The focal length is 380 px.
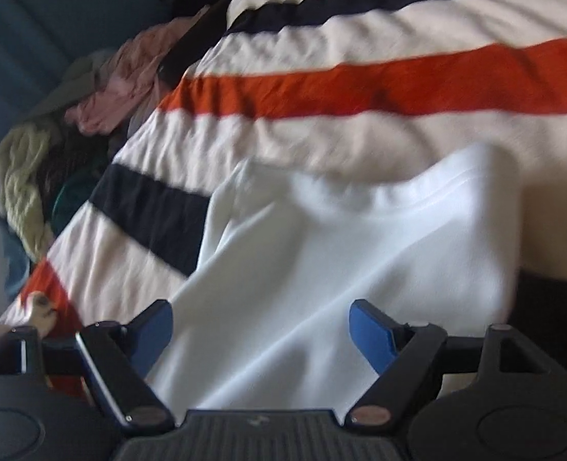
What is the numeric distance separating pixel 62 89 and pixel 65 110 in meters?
0.126

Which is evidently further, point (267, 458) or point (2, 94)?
point (2, 94)

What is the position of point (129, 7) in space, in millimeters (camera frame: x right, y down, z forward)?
(-746, -1094, 1543)

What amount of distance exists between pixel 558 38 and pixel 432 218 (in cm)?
20.4

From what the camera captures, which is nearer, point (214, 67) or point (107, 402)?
point (107, 402)

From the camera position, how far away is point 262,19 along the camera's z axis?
1.968 ft

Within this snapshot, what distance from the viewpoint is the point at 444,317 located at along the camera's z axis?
0.148 meters

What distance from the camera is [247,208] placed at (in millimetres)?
280

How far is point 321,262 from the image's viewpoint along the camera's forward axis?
240 mm

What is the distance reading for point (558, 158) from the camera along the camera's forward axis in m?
0.179

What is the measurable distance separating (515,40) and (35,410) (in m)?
0.364

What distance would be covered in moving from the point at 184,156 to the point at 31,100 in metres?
1.321

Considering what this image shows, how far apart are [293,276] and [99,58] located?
149.6cm

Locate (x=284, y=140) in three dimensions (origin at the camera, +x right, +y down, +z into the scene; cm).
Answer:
(0.1, -8.9, 37.4)

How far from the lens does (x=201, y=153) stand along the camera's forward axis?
0.460 m

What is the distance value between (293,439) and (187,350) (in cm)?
20.6

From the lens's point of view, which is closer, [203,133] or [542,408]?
[542,408]

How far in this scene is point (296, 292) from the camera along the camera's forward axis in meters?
0.237

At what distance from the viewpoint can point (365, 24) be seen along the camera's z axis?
0.415 metres

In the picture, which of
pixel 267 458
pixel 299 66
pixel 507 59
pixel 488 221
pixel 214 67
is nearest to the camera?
pixel 267 458

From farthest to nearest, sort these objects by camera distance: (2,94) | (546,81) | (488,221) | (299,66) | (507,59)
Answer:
(2,94)
(299,66)
(507,59)
(546,81)
(488,221)

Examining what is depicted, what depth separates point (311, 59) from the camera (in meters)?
0.446

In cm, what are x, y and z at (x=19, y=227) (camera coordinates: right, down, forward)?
(-89.1, -0.3, 107.4)
